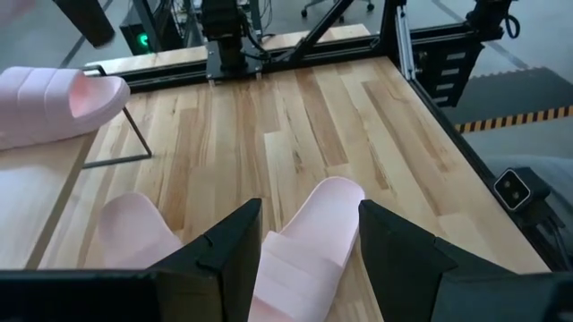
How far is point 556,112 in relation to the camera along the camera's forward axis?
6.025 ft

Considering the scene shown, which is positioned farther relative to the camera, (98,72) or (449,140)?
(449,140)

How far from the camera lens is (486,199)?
0.41 metres

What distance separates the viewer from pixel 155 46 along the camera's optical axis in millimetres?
1751

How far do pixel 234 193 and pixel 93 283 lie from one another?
16.91 inches

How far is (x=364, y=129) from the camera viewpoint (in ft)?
1.75

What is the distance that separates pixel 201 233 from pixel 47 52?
350.8 centimetres

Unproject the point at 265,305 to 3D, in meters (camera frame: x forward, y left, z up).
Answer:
(0.310, 0.025, -0.152)

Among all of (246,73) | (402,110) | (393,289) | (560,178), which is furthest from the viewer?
(246,73)

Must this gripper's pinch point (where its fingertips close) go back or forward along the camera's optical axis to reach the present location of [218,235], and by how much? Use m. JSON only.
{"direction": "back", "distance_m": 0.035}

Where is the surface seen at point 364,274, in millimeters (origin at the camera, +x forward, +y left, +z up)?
(359, -95, -137)

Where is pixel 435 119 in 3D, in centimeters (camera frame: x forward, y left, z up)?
(53.6, -27.3, 8.2)

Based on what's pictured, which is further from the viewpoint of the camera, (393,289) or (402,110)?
(402,110)

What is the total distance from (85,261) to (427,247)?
47.1 centimetres

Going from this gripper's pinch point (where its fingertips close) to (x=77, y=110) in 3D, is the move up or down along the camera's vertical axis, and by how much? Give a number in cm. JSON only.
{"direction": "up", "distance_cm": 8.1}

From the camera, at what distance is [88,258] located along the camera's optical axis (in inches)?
15.85

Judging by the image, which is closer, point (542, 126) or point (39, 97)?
point (39, 97)

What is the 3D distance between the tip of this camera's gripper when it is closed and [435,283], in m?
0.05

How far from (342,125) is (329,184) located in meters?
0.17

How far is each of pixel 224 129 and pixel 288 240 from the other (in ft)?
1.03

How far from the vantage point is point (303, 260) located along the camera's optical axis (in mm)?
313

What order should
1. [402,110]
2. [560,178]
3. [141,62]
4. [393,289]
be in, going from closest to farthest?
1. [393,289]
2. [560,178]
3. [402,110]
4. [141,62]

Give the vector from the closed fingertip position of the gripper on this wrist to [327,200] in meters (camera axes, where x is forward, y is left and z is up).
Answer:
(0.287, -0.043, -0.032)

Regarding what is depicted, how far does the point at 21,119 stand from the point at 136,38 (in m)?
2.14

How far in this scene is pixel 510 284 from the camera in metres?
0.04

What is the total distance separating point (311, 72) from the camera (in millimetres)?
678

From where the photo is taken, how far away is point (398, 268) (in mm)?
75
